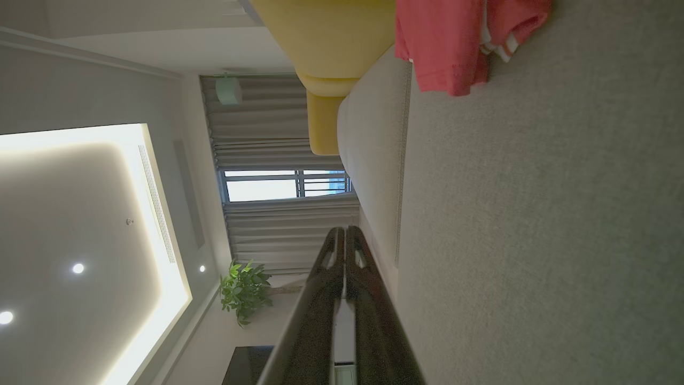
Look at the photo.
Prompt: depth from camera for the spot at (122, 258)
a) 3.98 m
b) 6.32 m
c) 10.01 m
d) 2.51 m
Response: d) 2.51 m

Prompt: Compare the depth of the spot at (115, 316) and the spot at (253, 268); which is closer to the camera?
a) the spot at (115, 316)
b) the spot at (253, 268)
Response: a) the spot at (115, 316)

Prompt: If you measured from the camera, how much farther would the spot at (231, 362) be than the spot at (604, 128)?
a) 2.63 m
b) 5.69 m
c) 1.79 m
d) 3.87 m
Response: a) 2.63 m

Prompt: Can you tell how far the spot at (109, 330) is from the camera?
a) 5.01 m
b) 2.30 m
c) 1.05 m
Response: b) 2.30 m

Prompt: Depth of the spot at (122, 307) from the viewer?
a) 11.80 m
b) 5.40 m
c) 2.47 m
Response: c) 2.47 m

